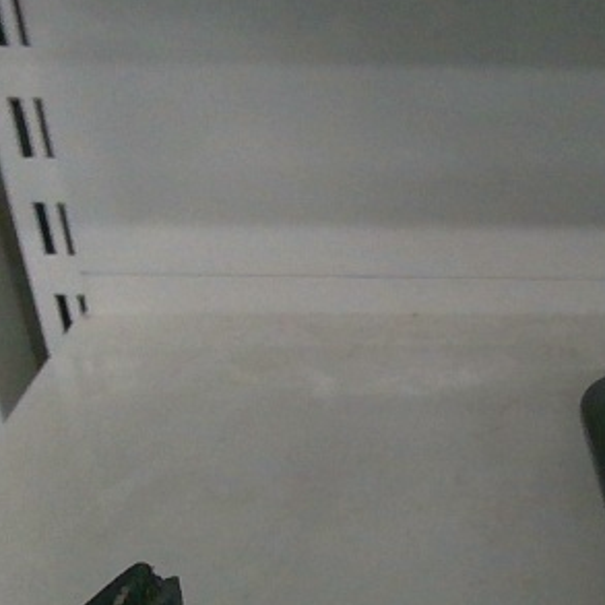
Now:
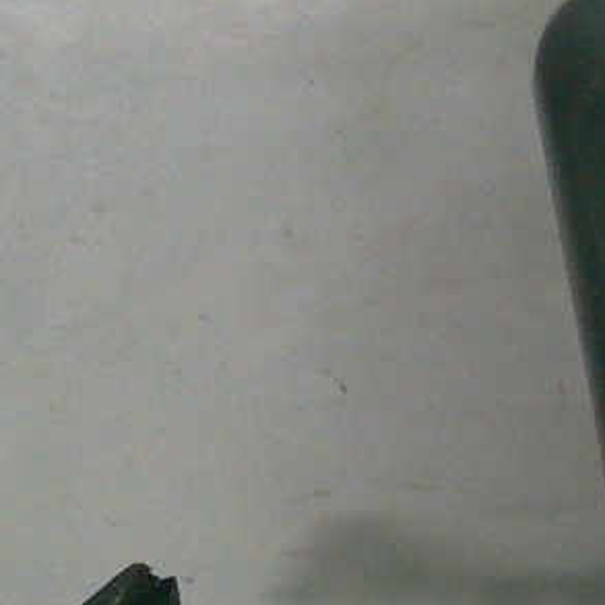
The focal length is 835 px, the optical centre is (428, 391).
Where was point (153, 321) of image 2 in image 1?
[394, 508]
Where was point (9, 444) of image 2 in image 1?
[329, 552]
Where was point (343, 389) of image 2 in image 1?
[489, 540]
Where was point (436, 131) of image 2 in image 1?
[527, 439]
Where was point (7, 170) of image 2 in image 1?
[311, 440]
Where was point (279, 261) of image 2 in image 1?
[454, 488]
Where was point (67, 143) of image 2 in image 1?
[340, 431]
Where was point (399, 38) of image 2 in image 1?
[506, 397]
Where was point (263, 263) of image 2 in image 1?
[446, 488]
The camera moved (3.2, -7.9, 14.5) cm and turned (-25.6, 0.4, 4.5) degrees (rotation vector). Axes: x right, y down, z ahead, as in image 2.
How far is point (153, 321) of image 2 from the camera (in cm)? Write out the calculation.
Match in image 1: (394, 508)
Lens distortion: small
With the camera's turn undone = (394, 508) rotated by (25.6, -0.4, -4.5) degrees = (381, 129)
Disparity in x = 381 - 153 = 228 px
Pixels from centre = 381 - 428 = -47 px
Depth = (focal length * move right - pixels from centre * move ahead) / disparity = (835 * 3.2 - (-47) * 14.5) / 228 = (2672 - (-681.5)) / 228 = 3353.5 / 228 = 14.7 cm
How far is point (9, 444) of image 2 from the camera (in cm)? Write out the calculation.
Match in image 1: (329, 552)
Lens distortion: small
With the camera's turn undone = (329, 552) rotated by (25.6, -0.4, -4.5) degrees = (320, 180)
Disparity in x = 320 - 9 = 311 px
Pixels from centre = 320 - 428 = -108 px
Depth = (focal length * move right - pixels from centre * move ahead) / disparity = (835 * 3.2 - (-108) * 14.5) / 311 = (2672 - (-1566)) / 311 = 4238 / 311 = 13.6 cm
